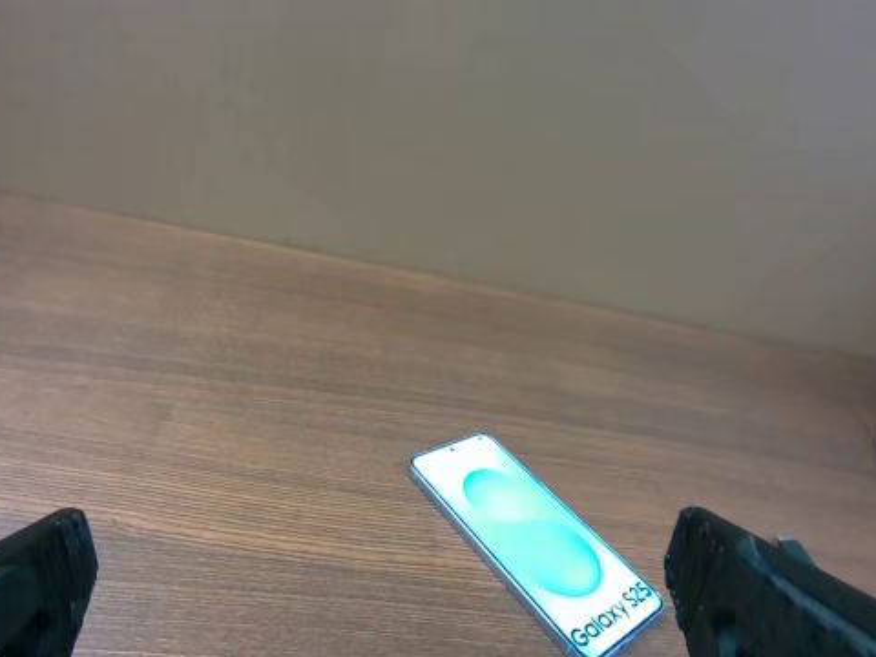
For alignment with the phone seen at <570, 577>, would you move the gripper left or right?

Right

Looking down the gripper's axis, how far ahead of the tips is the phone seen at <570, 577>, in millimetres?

152mm

